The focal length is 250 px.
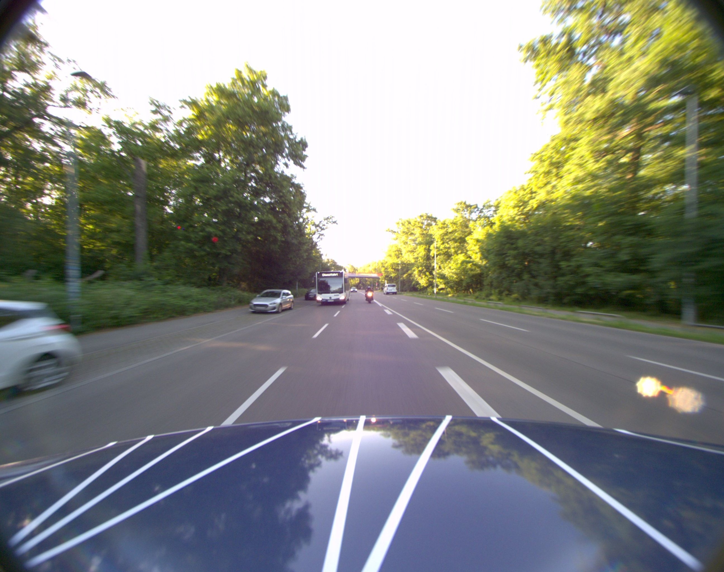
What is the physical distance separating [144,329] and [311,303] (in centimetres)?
1584

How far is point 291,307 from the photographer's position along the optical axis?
60.0 ft

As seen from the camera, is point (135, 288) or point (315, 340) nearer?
point (315, 340)

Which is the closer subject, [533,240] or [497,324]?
[497,324]

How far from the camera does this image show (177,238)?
1739 centimetres

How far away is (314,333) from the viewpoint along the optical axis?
9282mm

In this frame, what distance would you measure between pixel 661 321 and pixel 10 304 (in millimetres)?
23509

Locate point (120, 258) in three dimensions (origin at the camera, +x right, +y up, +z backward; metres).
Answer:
(-18.19, 2.25, -19.03)

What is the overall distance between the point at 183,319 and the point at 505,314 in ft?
55.4

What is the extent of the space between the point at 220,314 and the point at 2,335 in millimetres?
12472

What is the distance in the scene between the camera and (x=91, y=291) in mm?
11829

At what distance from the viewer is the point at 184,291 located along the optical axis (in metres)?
15.2

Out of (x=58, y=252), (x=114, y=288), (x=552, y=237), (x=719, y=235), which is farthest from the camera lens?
(x=58, y=252)

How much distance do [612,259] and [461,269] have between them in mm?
18573

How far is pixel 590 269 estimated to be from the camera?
12870 mm

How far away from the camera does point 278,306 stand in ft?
51.2

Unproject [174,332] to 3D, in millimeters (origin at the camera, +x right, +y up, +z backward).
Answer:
(-7234, -1679, -9757)

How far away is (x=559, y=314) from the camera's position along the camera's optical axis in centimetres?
1423

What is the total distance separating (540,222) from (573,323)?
9.93 m

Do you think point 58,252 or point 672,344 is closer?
point 672,344

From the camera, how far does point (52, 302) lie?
7.93 m

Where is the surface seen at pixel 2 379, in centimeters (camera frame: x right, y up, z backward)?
(-512, -128, -361)

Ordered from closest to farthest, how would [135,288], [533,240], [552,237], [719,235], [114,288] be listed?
[719,235]
[135,288]
[114,288]
[552,237]
[533,240]
